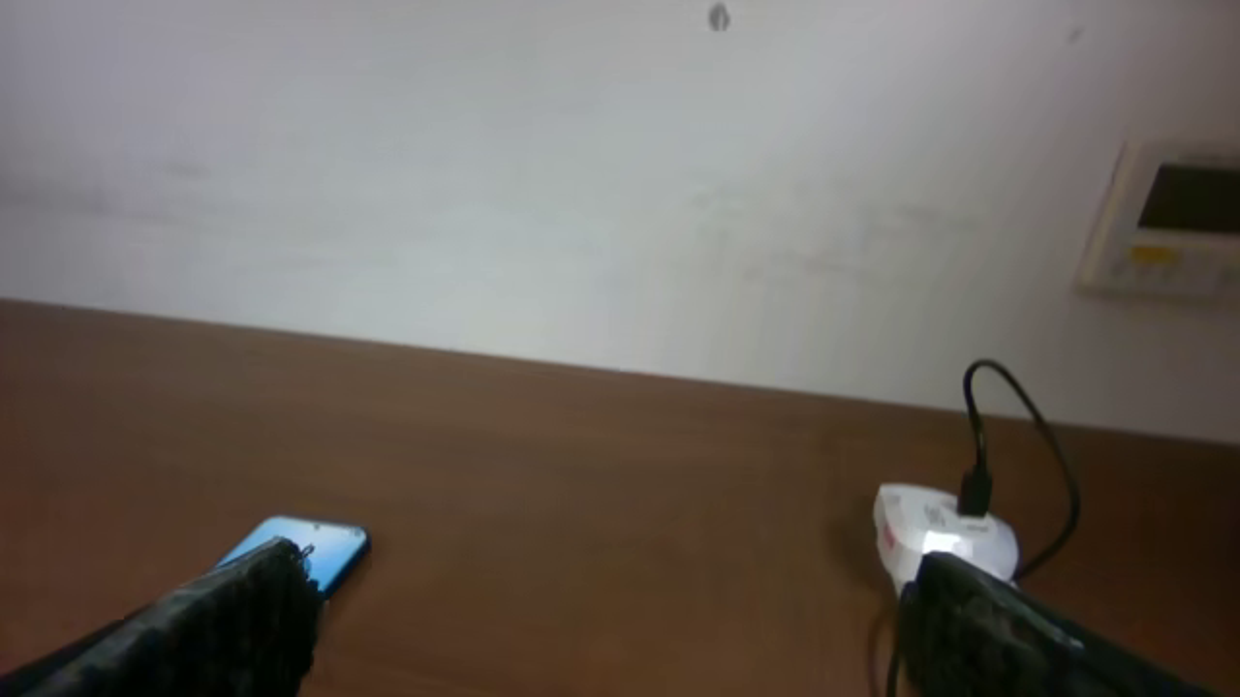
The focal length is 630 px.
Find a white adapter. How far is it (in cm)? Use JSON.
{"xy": [919, 525], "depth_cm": 36.0}
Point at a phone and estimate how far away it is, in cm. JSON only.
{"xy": [334, 543], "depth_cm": 38.8}
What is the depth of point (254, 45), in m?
0.59
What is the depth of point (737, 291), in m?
0.61
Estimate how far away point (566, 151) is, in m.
0.59
